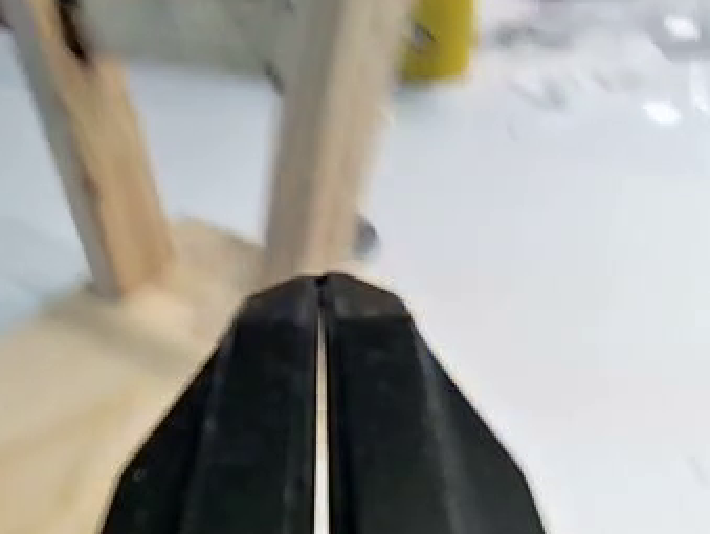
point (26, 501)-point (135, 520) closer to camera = point (135, 520)
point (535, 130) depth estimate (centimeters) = 45.3
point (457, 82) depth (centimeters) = 53.2
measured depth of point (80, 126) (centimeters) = 25.0
